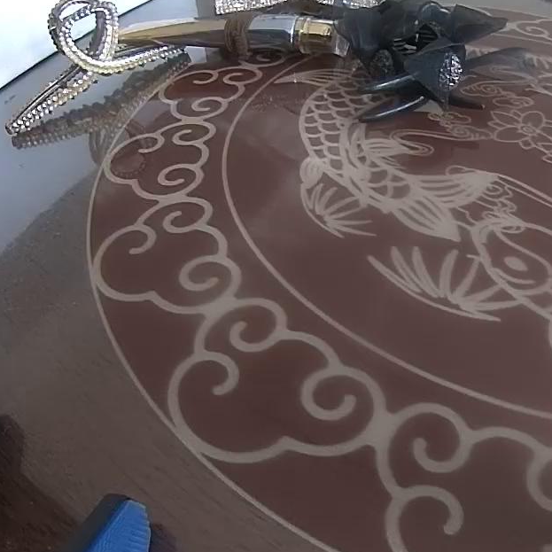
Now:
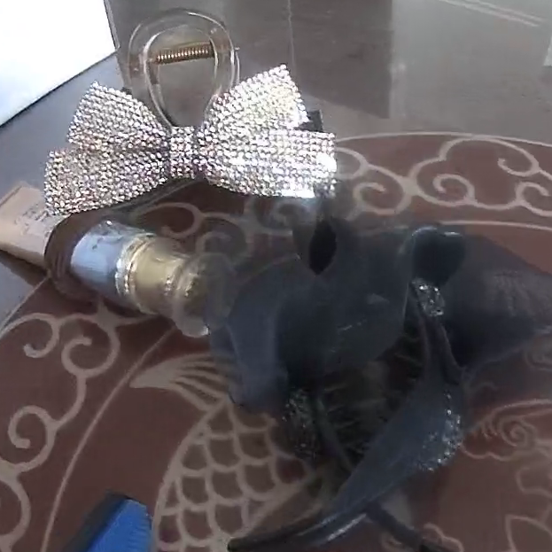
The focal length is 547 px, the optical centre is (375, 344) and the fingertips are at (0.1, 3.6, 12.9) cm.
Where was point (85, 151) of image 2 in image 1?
out of view
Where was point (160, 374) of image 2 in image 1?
[292, 77]
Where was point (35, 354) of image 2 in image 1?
[203, 82]
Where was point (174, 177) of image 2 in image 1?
out of view
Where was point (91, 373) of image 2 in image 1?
[246, 82]
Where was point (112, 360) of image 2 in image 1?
[259, 77]
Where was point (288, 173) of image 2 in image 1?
out of view
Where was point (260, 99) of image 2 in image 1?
out of view
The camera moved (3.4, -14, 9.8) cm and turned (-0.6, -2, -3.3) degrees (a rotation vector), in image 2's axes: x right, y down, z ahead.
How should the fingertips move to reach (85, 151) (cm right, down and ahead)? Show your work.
In image 1: out of view, so can't triangulate
Depth ~ 13.6 cm
Right of the camera ~ -8.5 cm
Down from the camera ~ -5.6 cm
Offset = (right, down, depth) - fingertips = (-8.5, -5.6, 13.6) - (0.1, 3.6, 12.9) = (-8.6, -9.2, 0.7) cm
Between the fingers? no
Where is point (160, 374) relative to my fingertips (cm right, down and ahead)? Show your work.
In image 1: (292, 77)
Lens distortion: too large to triangulate
Depth ~ 13.9 cm
Right of the camera ~ -5.8 cm
Down from the camera ~ 0.8 cm
Offset = (right, down, depth) - fingertips = (-5.8, 0.8, 13.9) - (0.1, 3.6, 12.9) = (-5.9, -2.8, 1.0) cm
Between the fingers? no
